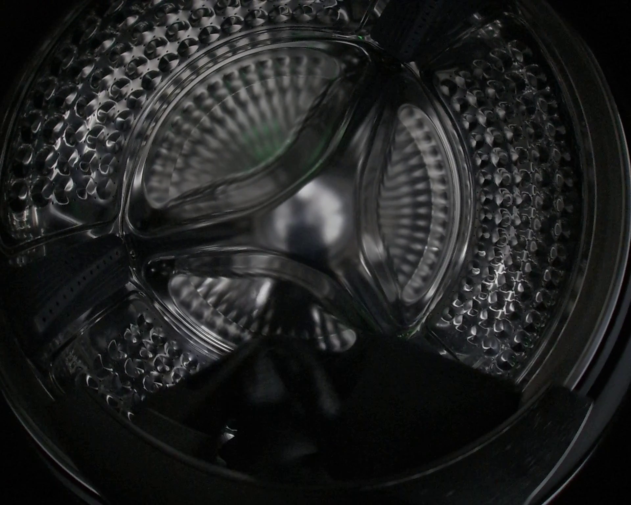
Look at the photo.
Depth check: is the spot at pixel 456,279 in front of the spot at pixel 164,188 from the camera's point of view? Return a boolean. false
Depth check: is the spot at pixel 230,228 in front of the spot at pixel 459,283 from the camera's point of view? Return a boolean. true
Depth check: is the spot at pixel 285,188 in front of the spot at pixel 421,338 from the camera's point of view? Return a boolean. true
